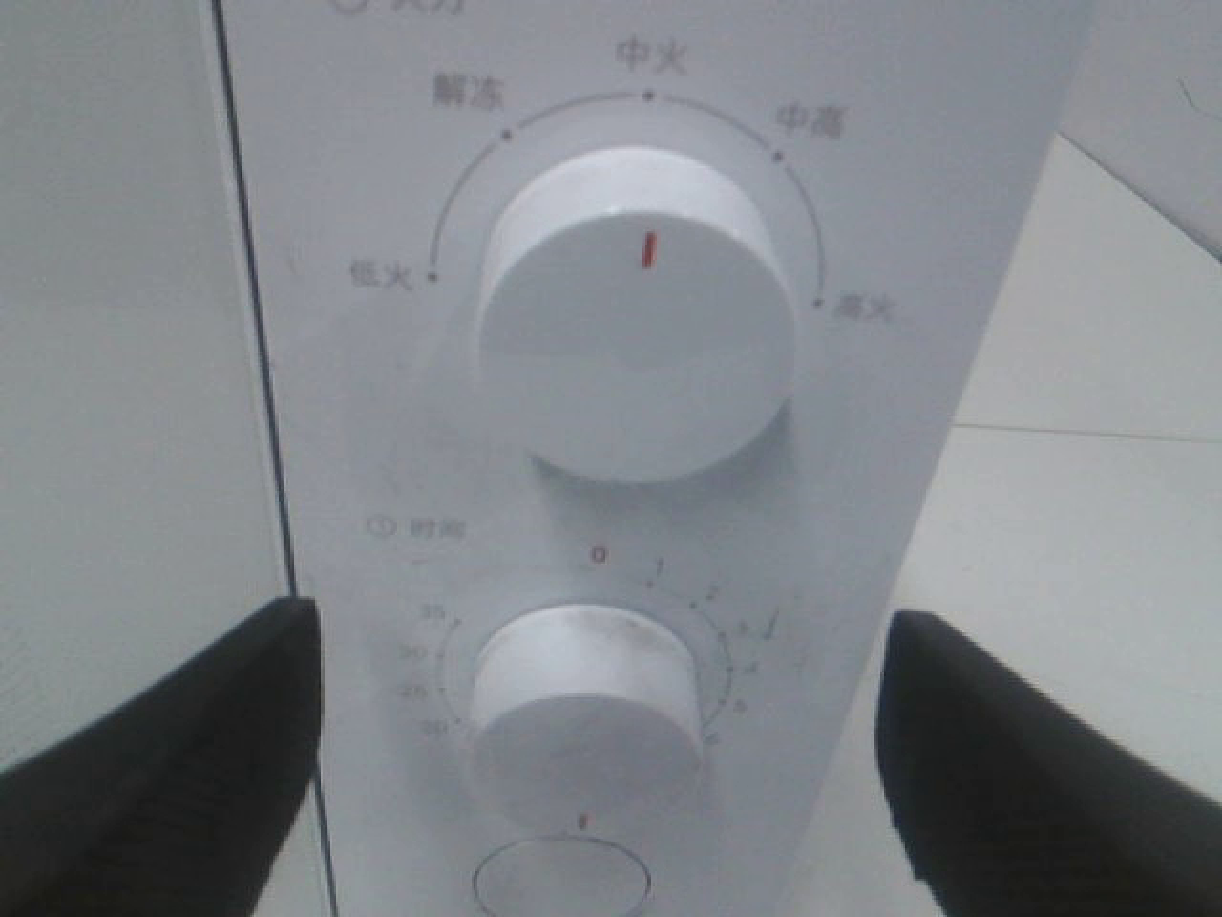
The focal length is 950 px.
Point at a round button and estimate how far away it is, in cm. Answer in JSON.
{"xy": [566, 881], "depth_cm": 19.2}
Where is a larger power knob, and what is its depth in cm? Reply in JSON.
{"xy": [634, 318], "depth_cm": 10.5}
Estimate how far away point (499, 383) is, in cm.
10.9
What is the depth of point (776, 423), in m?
0.132
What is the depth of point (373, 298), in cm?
12.1
